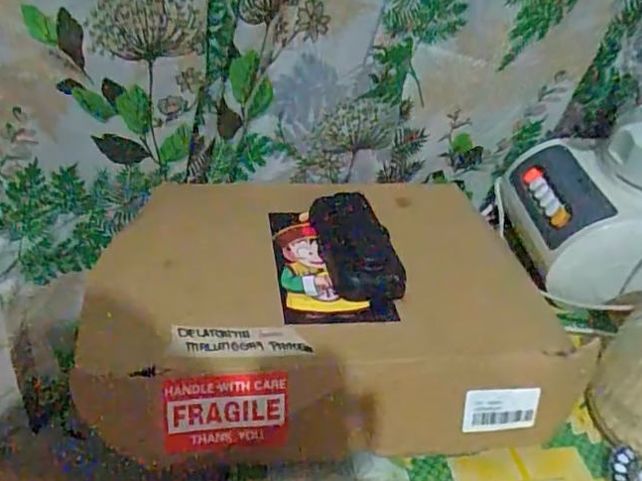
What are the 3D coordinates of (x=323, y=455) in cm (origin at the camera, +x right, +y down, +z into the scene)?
(0.2, 13.7, 37.8)

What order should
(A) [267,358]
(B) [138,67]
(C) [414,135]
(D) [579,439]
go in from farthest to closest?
1. (C) [414,135]
2. (D) [579,439]
3. (B) [138,67]
4. (A) [267,358]

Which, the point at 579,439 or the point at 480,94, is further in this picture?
the point at 480,94

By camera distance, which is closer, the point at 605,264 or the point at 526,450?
the point at 526,450

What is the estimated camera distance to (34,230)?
1.658 ft

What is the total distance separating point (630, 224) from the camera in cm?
48.1

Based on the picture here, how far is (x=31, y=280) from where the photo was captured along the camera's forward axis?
20.91 inches

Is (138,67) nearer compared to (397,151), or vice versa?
(138,67)

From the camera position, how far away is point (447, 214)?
516mm

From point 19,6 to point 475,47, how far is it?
344 mm

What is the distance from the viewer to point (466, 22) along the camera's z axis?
0.48 meters

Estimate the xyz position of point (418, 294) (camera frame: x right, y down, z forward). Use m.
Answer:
(0.070, 0.038, 0.429)

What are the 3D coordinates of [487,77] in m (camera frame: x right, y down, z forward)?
(0.139, -0.136, 0.497)

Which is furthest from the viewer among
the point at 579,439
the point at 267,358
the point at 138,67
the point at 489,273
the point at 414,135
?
the point at 414,135

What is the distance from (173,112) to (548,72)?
320mm

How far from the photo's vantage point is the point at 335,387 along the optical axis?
1.203ft

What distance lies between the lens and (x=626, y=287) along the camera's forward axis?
0.51 m

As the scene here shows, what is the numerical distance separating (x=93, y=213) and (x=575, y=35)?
43.5cm

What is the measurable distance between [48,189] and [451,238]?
34.6cm

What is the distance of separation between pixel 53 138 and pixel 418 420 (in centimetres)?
34.2

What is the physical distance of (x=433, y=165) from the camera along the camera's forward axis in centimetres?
57.3

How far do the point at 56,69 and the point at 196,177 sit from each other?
0.14 m

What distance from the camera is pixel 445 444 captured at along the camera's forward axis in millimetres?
398
